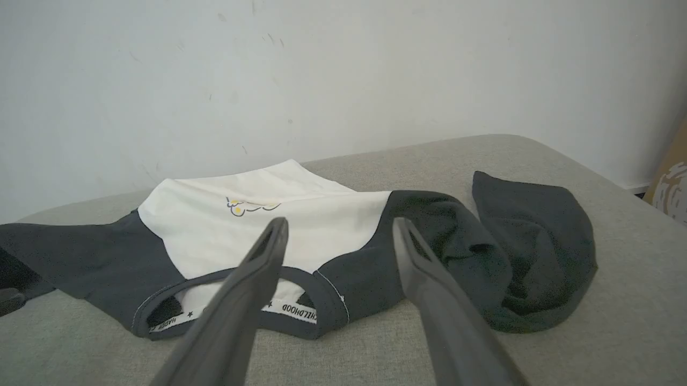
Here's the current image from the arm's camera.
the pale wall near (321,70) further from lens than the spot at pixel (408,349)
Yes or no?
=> Yes.
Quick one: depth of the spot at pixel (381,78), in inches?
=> The spot at pixel (381,78) has a depth from the camera of 21.1 in.
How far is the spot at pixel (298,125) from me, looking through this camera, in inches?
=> The camera sees the spot at pixel (298,125) at a depth of 23.0 in.
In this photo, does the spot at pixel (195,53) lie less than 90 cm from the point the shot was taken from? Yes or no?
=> Yes.
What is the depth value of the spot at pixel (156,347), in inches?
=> The distance from the camera to the spot at pixel (156,347) is 8.1 in.
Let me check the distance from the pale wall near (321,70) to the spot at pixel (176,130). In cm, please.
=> Taking depth into account, the pale wall near (321,70) and the spot at pixel (176,130) are 35.1 cm apart.
